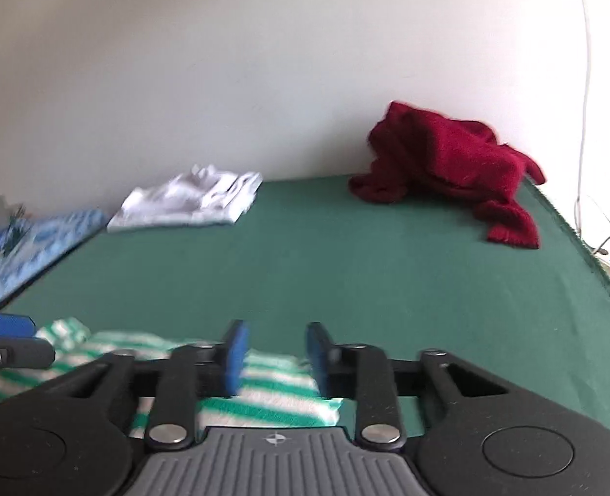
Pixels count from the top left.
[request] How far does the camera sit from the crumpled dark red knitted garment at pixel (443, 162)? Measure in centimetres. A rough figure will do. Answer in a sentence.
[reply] The distance from the camera to the crumpled dark red knitted garment at pixel (443, 162) is 43 centimeters.
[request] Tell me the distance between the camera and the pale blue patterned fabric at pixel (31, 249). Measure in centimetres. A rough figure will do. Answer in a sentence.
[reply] Judging by eye, the pale blue patterned fabric at pixel (31, 249) is 70 centimeters from the camera.
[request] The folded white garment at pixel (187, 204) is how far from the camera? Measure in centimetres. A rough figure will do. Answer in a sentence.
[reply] Seen from the camera, the folded white garment at pixel (187, 204) lies at a depth of 57 centimeters.
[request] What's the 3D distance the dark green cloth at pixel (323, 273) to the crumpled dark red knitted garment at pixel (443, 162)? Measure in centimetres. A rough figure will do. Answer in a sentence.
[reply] The estimated distance from the crumpled dark red knitted garment at pixel (443, 162) to the dark green cloth at pixel (323, 273) is 21 centimeters.
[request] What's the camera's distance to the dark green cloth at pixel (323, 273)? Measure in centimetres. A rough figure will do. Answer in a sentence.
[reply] The dark green cloth at pixel (323, 273) lies at roughly 38 centimeters from the camera.
